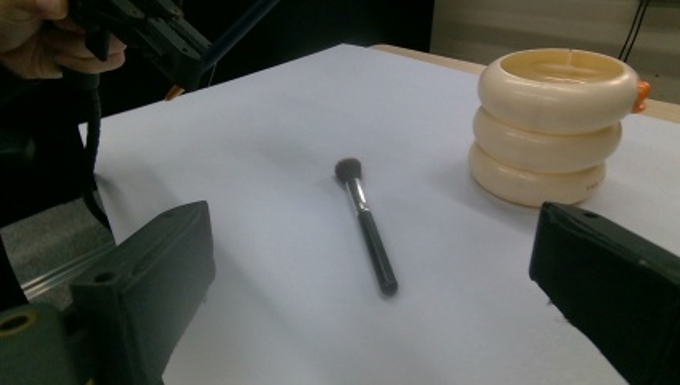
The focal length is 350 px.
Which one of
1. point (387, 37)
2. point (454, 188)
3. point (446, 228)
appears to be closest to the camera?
point (446, 228)

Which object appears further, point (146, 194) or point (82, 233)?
point (82, 233)

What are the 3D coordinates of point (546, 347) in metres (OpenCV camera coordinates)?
(0.113, 0.084, 0.187)

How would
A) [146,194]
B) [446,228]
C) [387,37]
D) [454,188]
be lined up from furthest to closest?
1. [387,37]
2. [146,194]
3. [454,188]
4. [446,228]

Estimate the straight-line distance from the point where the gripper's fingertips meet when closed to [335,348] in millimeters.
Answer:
119

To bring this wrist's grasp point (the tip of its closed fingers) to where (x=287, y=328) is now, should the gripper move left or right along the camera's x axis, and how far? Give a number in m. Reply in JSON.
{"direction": "left", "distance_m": 0.040}

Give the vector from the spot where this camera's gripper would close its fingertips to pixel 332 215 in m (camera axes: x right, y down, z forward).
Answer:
(-0.014, 0.011, 0.179)

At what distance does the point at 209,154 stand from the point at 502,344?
33.8 centimetres

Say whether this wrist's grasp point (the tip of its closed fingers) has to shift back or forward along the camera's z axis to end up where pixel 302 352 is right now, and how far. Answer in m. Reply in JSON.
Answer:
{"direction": "forward", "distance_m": 0.087}

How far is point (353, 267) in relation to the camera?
0.804 ft

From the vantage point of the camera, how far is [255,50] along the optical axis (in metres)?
0.922

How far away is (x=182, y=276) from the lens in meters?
0.074

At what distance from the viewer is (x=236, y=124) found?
45.3 centimetres

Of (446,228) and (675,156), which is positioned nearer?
(446,228)

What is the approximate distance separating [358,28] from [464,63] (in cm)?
63.1

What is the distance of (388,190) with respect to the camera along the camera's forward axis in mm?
312

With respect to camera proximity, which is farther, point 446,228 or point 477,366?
point 446,228

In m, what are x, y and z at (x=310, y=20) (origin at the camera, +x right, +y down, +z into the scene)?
(-0.082, -0.500, 1.003)

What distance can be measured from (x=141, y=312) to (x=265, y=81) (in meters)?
0.562

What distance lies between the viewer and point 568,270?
0.076 m

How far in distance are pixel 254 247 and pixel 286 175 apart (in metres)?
0.097

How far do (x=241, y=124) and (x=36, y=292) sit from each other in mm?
1322

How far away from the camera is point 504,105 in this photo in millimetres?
243

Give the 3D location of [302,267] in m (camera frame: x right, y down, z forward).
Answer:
(-0.026, 0.053, 0.250)

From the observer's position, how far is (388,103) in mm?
460

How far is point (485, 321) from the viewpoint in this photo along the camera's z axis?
20.2 centimetres

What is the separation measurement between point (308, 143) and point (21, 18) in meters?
0.247
